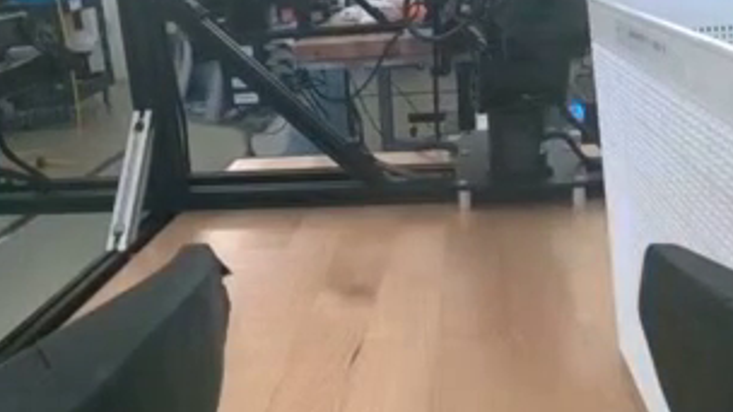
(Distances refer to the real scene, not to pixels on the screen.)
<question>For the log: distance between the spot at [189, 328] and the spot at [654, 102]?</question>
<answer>~25.9cm</answer>
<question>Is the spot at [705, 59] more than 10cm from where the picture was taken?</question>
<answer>yes</answer>
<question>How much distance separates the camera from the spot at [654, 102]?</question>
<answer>~30.8cm</answer>
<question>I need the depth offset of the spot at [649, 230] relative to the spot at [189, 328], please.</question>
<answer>~25.8cm</answer>
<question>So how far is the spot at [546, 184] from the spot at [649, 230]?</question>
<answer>~39.5cm</answer>
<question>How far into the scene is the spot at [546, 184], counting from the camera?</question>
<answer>~74.3cm</answer>
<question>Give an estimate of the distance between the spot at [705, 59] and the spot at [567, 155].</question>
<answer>~54.1cm</answer>
